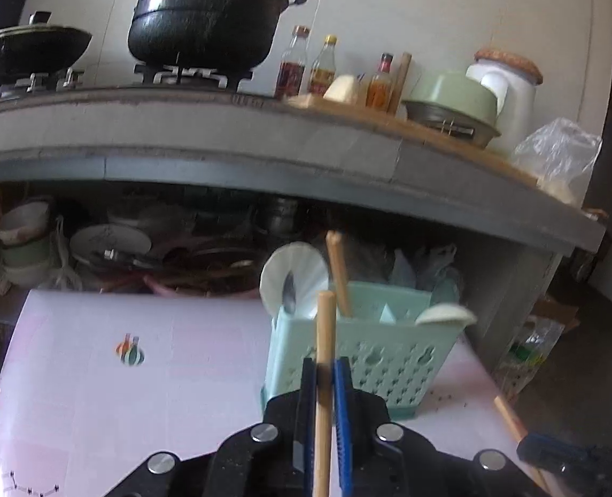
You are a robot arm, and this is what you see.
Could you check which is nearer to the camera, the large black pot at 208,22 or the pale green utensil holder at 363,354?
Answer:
the pale green utensil holder
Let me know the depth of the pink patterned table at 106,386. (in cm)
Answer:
29.0 centimeters
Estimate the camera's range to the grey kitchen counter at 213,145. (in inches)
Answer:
13.7 inches
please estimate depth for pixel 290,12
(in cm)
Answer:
74.7 centimeters
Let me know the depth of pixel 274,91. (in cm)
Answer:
83.7 centimeters
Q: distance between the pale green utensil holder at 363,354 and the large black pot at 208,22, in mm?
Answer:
496 millimeters
